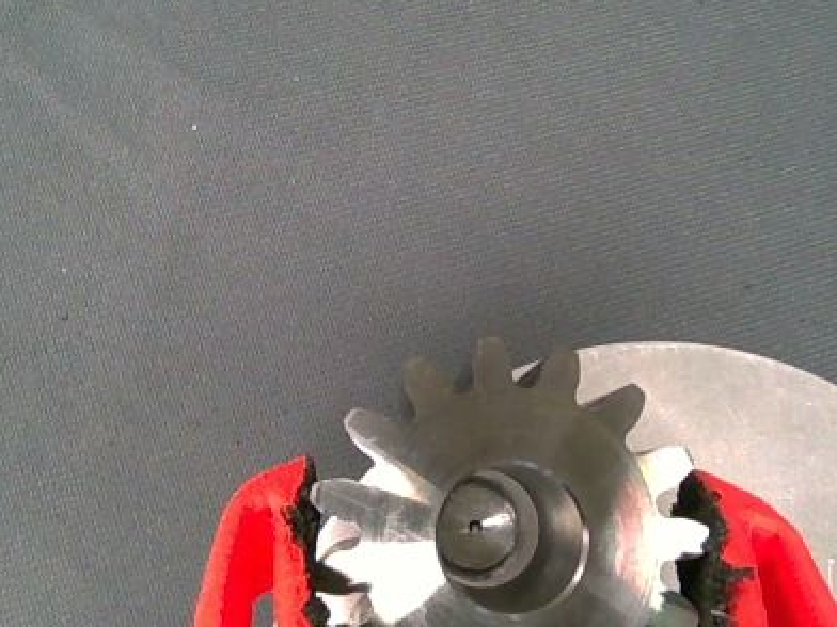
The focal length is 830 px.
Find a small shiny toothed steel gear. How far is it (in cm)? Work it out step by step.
Pixel: (513, 551)
Opposite edges: (346, 573), (681, 519)
Apparent size = √((681 - 346)² + (573 - 519)²) = 339 px
Physical size ≈ 3.5 cm
Depth = focal length × physical size / apparent size = 830 × 3.5 / 339 = 8.6 cm
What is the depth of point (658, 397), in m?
0.130
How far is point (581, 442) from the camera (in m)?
0.087
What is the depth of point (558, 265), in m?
0.149
